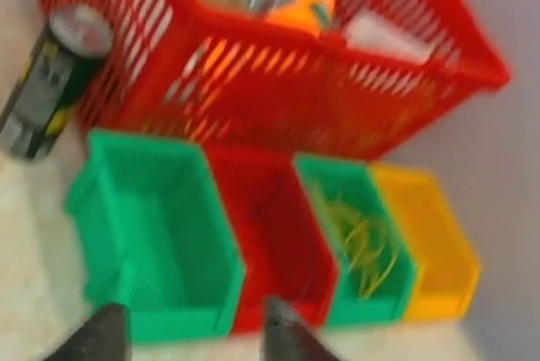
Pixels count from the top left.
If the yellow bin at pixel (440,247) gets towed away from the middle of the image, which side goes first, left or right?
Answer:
right
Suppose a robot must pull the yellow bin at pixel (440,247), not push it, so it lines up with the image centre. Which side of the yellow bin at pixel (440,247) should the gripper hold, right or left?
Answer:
left
